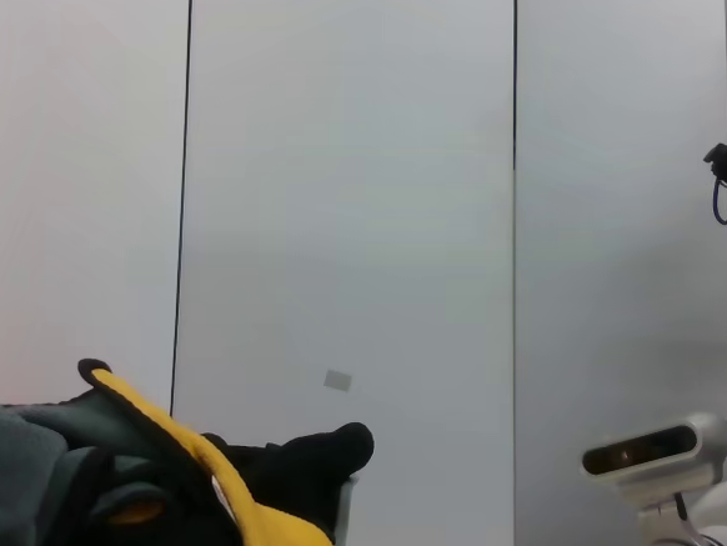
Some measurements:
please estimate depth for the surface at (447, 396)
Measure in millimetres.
Approximately 880 millimetres.
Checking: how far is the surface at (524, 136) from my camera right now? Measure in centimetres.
About 152.5 centimetres.
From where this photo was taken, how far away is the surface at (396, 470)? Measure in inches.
The surface at (396, 470) sits about 34.5 inches away.
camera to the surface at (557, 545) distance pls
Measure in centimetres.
142.7 centimetres or so.
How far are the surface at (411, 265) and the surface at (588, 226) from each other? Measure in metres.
Best guess: 0.707 metres.
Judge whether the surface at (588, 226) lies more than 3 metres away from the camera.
nope
